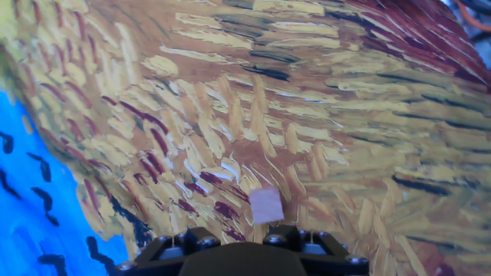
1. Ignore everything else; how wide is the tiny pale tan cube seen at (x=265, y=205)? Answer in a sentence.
Width-wise, the tiny pale tan cube seen at (x=265, y=205) comes in at 32mm.
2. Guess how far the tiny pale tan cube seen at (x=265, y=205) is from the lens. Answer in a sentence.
The estimated depth of the tiny pale tan cube seen at (x=265, y=205) from the camera is 342mm.
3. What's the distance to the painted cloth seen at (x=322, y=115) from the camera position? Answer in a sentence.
The distance between the lens and the painted cloth seen at (x=322, y=115) is 366mm.
